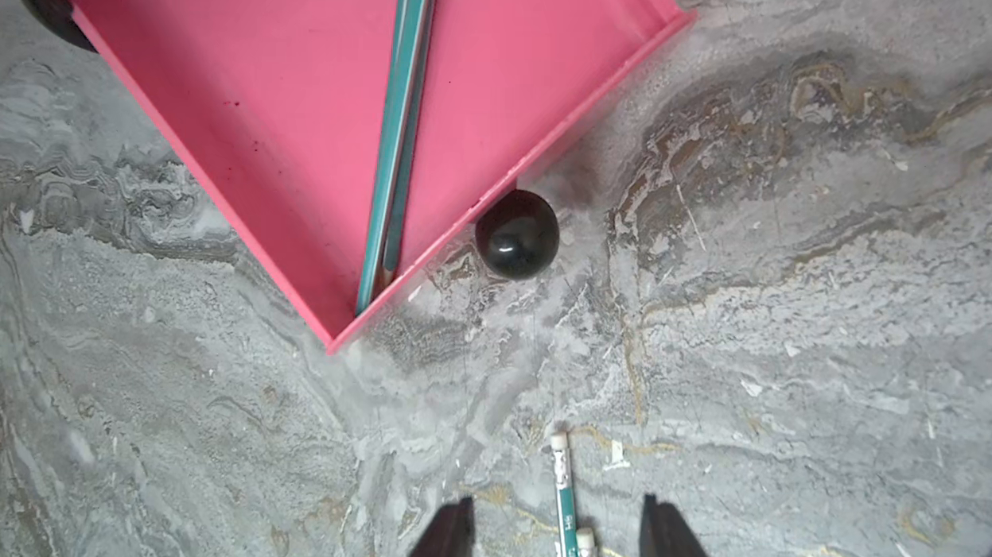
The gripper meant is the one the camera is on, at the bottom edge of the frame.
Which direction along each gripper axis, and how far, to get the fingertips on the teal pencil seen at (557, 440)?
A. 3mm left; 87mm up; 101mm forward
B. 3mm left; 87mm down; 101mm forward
B
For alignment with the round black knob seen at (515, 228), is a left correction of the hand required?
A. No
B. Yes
B
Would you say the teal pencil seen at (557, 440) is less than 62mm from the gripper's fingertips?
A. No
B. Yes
A
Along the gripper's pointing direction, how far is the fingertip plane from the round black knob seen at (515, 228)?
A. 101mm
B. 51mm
A
